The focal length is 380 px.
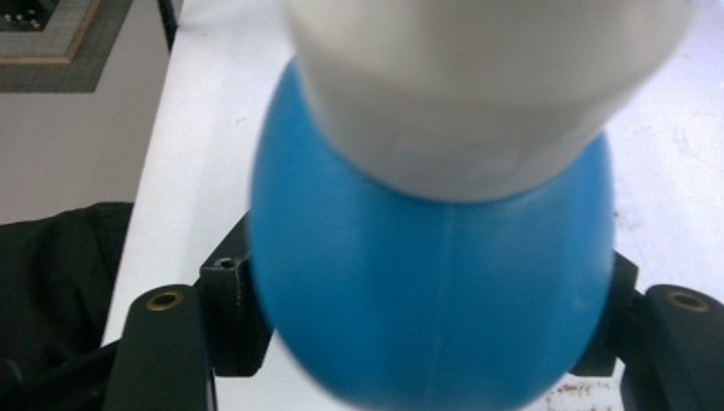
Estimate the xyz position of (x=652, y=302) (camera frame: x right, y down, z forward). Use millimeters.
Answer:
(53, 18, 69)

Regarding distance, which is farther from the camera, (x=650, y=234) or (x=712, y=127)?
(x=712, y=127)

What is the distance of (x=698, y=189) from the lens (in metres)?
0.23

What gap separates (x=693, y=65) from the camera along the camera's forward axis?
0.28 meters

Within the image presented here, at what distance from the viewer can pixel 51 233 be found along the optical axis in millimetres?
318

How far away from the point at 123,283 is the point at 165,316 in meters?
0.17

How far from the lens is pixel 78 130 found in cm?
102.9

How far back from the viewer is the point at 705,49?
285 mm

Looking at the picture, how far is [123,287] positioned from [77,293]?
140 millimetres

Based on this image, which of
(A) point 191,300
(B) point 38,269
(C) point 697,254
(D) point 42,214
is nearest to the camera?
(A) point 191,300

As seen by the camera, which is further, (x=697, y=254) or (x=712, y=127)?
(x=712, y=127)

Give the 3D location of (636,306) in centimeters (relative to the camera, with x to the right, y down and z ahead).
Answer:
(5.3, 1.9, 7.2)

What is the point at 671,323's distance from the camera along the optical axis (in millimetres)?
63

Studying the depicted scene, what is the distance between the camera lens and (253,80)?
275mm

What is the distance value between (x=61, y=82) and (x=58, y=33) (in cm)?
18.1

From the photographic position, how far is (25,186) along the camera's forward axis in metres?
0.95

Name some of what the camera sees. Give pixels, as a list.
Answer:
- bottle [435,290]

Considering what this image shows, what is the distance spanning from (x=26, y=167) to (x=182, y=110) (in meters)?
1.03
